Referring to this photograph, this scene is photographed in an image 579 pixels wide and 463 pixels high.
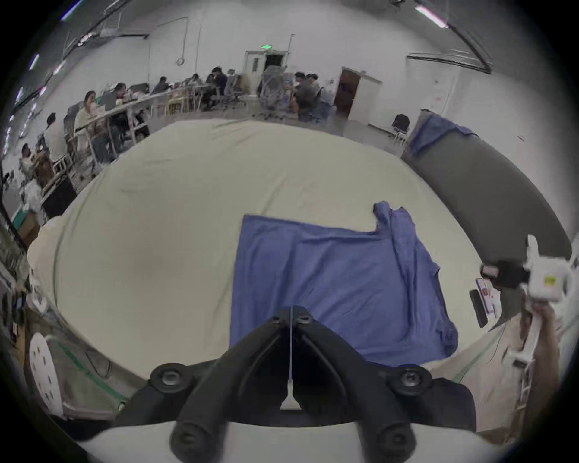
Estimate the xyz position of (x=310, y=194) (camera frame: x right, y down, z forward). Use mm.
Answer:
(68, -123, 558)

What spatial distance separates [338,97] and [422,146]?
21.362 ft

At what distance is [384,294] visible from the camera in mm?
347

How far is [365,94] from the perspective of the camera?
16.133 ft

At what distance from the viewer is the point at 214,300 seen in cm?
28.5

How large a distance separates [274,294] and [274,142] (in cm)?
81.4

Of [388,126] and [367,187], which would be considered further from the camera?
[388,126]

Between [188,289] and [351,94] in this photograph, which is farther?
[351,94]

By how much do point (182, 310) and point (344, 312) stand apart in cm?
31.2

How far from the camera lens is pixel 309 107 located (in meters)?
3.480

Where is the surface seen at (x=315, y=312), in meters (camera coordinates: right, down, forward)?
(0.049, 0.153, 0.300)

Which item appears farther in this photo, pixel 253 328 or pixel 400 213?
pixel 400 213

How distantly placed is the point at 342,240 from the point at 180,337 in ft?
1.396

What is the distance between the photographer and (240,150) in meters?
0.711

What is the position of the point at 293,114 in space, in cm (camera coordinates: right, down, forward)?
(10.0, -289.2, 361.1)

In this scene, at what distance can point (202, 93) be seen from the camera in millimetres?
3162

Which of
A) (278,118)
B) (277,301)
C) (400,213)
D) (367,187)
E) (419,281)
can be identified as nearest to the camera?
(277,301)

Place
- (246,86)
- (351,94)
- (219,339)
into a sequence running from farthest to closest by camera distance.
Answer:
(351,94), (246,86), (219,339)

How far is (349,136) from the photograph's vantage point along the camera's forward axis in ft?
12.060

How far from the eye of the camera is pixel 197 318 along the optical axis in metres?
0.256

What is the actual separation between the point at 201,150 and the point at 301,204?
54.5cm

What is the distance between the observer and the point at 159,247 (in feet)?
1.074

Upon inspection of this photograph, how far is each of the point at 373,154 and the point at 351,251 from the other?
103.0 cm
